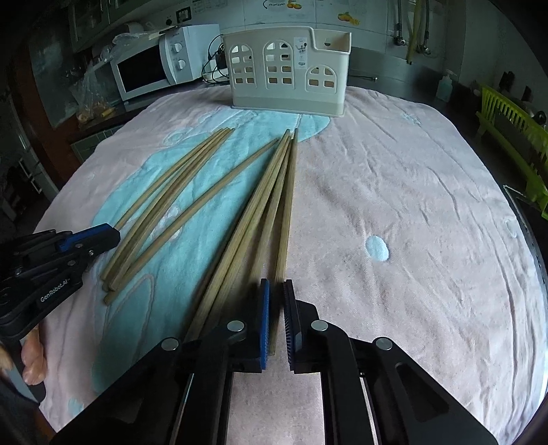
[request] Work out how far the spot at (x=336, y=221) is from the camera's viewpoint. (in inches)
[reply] 6.3 inches.
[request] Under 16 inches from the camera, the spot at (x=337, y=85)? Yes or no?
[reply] Yes.
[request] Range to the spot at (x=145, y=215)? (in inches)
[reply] 6.9 inches.
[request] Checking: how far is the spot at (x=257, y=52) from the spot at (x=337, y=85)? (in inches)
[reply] 5.0 inches.
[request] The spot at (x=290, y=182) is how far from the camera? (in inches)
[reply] 7.3 inches.
